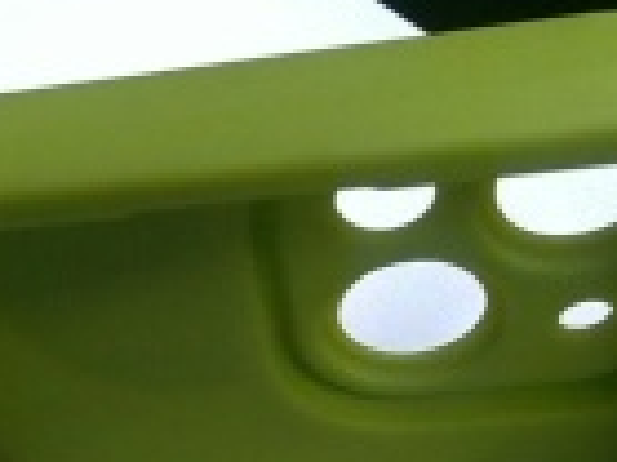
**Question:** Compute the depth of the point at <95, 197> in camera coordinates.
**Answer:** Depth: 6.3 centimeters.

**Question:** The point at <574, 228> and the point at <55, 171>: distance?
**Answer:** Roughly 33.9 centimeters in a straight line.

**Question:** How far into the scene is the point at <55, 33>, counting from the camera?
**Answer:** Roughly 34.8 centimeters.

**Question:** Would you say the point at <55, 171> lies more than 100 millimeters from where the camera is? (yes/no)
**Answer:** no

